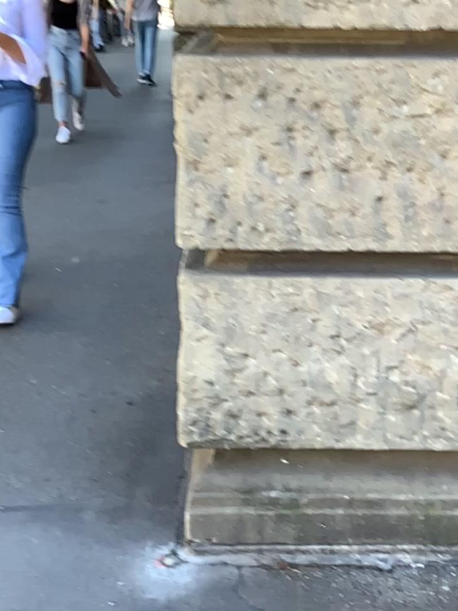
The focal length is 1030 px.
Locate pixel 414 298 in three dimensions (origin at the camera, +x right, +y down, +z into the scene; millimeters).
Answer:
(443, -17, 2433)

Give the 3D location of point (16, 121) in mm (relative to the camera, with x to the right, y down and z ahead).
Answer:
(-897, -780, 4385)

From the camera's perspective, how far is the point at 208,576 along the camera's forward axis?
8.29 feet

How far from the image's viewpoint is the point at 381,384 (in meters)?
2.49

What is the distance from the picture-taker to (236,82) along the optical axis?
228 centimetres

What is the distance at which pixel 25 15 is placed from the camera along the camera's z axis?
4.38 m

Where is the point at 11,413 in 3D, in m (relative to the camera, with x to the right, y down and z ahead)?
(-0.72, 0.36, 3.47)

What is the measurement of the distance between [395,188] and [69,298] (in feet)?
8.47

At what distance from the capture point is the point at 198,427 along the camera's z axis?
8.30 ft

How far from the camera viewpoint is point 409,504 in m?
2.61

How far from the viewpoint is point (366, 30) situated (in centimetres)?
225

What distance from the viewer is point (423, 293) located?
243 centimetres

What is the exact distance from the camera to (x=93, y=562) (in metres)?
2.59
